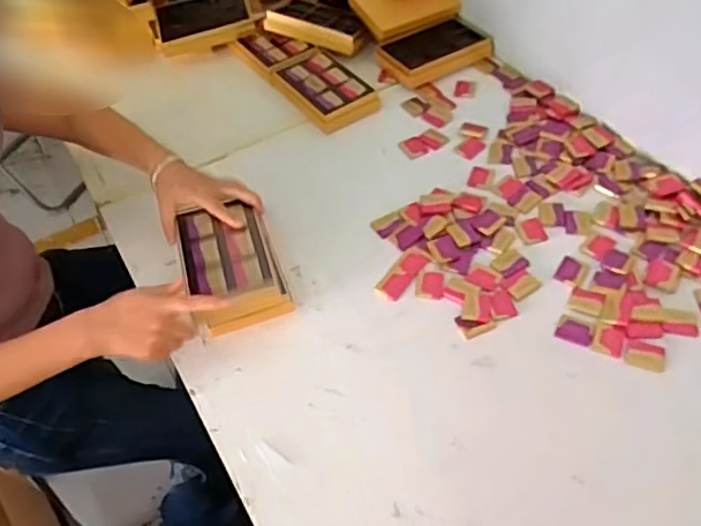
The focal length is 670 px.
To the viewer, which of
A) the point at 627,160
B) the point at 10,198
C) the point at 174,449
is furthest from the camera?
the point at 10,198

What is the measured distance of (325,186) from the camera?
0.990 metres

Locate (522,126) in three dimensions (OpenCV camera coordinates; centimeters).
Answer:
(26.9, -21.3, 104.3)

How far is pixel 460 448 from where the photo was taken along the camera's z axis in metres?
0.701

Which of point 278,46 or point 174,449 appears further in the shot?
point 278,46

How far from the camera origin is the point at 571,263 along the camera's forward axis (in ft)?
2.802

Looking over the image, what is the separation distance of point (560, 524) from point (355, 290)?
357 mm

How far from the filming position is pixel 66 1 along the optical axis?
120.0 centimetres

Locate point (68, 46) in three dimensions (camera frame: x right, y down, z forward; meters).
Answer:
(-0.526, -0.403, 1.242)

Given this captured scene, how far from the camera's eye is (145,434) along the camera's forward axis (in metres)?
1.058

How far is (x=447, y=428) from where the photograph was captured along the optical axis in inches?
28.24

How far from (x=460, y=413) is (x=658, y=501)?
0.207 meters

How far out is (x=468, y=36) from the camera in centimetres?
120.1

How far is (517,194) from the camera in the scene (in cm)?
95.2

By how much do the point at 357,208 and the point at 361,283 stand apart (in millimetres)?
142

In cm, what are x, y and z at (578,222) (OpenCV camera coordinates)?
(30.7, -5.5, 90.2)

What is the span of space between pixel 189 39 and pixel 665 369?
99.3cm

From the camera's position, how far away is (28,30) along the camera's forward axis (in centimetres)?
119.1

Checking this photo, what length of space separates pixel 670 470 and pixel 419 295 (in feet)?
1.085

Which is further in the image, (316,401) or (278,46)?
(278,46)

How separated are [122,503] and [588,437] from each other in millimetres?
1119

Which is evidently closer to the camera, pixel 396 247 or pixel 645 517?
pixel 645 517

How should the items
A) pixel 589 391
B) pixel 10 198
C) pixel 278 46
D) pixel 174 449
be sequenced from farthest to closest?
pixel 10 198
pixel 278 46
pixel 174 449
pixel 589 391
